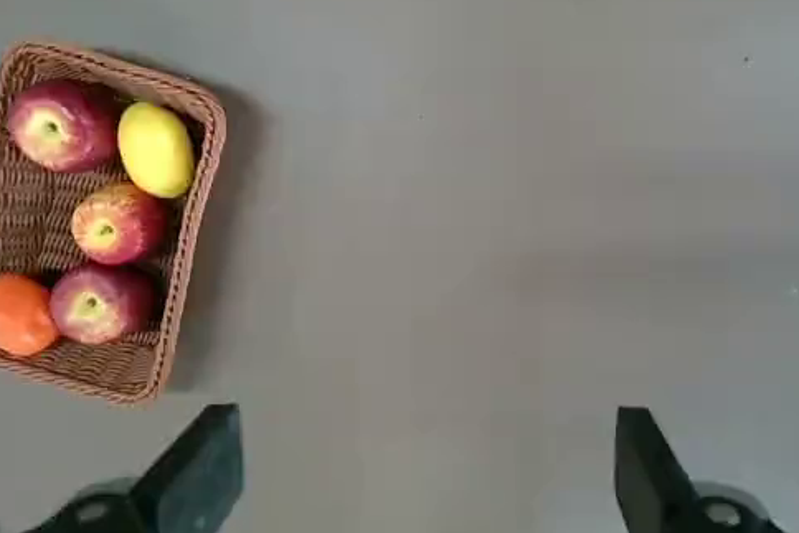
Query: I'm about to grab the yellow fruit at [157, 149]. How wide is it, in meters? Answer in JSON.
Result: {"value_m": 0.061}
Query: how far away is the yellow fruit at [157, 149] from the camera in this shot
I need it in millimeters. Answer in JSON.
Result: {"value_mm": 549}
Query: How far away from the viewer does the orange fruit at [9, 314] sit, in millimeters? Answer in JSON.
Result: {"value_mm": 559}
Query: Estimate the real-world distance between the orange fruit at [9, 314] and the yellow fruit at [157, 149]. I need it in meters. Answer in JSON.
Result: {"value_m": 0.199}
